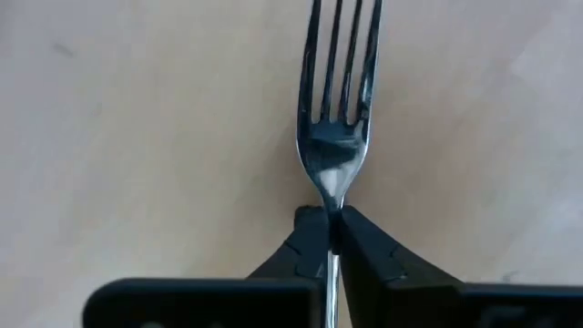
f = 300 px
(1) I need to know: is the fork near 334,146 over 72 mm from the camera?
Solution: Yes.
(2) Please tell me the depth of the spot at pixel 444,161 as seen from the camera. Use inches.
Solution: 4.3 in.
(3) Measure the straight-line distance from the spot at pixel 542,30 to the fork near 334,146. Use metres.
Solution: 0.082 m.
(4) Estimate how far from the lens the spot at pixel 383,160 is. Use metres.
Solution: 0.107 m.
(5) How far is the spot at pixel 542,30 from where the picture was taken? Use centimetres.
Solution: 9.9 cm.
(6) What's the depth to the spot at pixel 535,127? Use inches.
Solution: 4.2 in.
